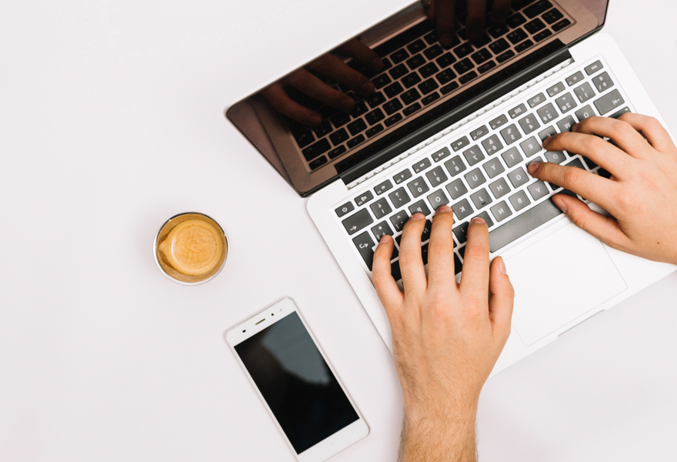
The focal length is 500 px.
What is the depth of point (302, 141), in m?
0.414
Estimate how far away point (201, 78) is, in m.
0.473
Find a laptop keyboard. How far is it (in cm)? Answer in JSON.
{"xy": [487, 169], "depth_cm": 43.5}
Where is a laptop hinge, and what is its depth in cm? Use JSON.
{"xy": [451, 112], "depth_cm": 43.4}
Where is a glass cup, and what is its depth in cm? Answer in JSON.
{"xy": [190, 249], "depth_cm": 45.7}
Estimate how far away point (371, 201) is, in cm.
44.0
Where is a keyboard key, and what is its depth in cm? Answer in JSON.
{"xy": [522, 225], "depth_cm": 43.6}
